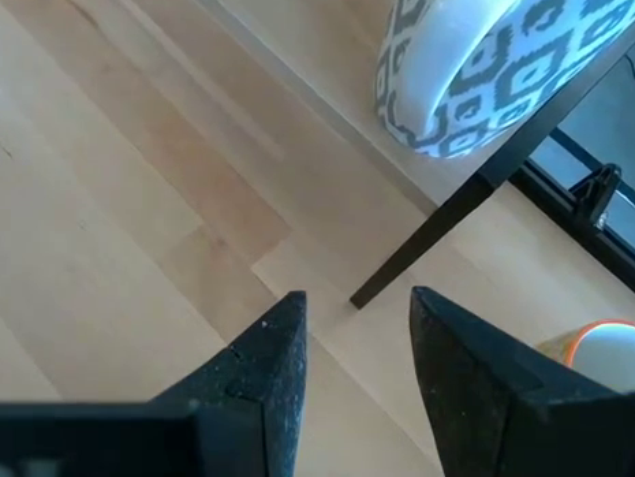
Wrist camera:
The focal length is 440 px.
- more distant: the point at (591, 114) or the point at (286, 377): The point at (591, 114).
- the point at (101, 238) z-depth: 31cm.
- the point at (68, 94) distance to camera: 36cm.
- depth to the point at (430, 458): 30cm.
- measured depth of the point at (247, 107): 39cm.
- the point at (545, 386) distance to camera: 6cm.
